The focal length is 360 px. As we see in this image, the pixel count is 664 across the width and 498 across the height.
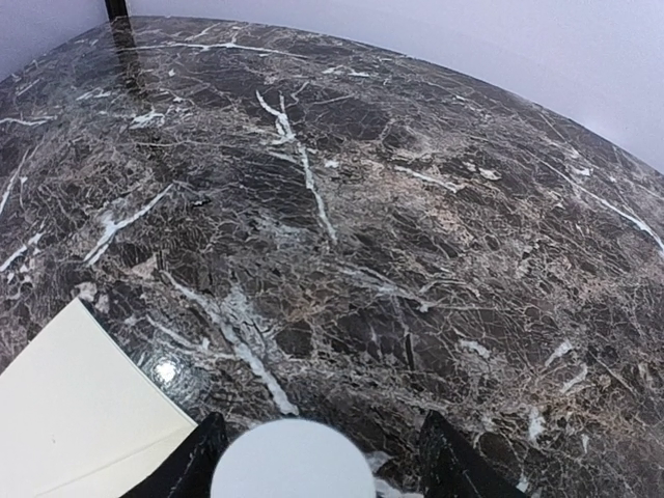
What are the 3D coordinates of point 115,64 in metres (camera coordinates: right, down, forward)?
(-0.240, -0.215, 0.327)

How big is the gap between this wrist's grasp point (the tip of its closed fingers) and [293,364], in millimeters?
49

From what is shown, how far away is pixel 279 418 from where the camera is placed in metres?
0.127

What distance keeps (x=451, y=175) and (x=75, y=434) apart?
250 millimetres

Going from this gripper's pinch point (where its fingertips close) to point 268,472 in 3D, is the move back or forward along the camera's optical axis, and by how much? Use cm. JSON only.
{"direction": "back", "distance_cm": 3.5}

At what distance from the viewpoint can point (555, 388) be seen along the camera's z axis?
5.26 inches

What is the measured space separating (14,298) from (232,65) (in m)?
0.276

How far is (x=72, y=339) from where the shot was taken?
135 millimetres

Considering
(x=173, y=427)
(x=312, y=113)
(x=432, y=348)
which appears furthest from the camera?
(x=312, y=113)

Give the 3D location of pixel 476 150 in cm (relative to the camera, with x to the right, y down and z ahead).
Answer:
(11.4, -7.3, 23.9)

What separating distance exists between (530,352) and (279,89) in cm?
26.3

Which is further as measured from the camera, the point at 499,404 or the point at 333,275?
the point at 333,275

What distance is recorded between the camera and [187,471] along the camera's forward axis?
0.064 metres

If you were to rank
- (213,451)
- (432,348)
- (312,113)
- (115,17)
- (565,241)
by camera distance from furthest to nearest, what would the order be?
(115,17), (312,113), (565,241), (432,348), (213,451)

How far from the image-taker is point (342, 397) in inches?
5.23

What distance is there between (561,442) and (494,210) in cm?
13.9

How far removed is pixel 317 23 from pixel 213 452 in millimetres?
468

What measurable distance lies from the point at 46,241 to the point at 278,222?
14.6 centimetres

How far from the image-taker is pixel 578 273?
17.5 centimetres

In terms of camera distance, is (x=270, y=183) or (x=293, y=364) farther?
(x=270, y=183)

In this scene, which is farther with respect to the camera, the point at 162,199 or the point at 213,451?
the point at 162,199

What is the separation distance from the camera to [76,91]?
0.955 ft

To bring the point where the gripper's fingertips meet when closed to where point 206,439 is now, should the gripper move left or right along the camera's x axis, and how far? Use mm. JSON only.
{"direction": "left", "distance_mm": 29}

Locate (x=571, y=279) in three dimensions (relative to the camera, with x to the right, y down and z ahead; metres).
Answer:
(0.145, 0.017, 0.172)

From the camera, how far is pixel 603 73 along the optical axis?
264 mm

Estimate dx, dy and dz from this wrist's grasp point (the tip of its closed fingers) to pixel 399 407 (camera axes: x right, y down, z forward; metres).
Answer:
(0.031, 0.011, 0.037)

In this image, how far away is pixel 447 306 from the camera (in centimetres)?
16.0
